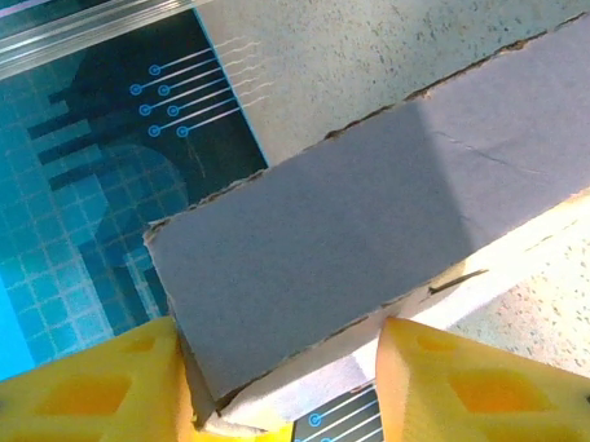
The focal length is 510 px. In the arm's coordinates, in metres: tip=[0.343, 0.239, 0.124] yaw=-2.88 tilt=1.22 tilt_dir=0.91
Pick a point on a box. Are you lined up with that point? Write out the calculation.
Box: pixel (355, 233)
Spot straight below the gripper: (477, 253)
Gap right in the picture: about -0.008 m
Gap up in the picture: about 0.019 m
Picture right, in the arm's axes = (cos(yaw), sin(yaw)) = (cos(-2.88), sin(-2.88)) = (-0.966, -0.259)
Picture up, in the arm's axes = (-sin(yaw), cos(yaw)) = (0.259, -0.966)
Move = gap right * picture right + gap up * picture up = -0.008 * (-0.966, -0.259) + 0.019 * (0.259, -0.966) = (0.013, -0.016) m
Target = tip + move = (0.343, 0.239) + (0.013, -0.016) = (0.356, 0.223) m
Length of the move = sqrt(0.013^2 + (-0.016)^2) = 0.021 m
Lined up (within 0.02 m)? 0.021 >= 0.02, so no
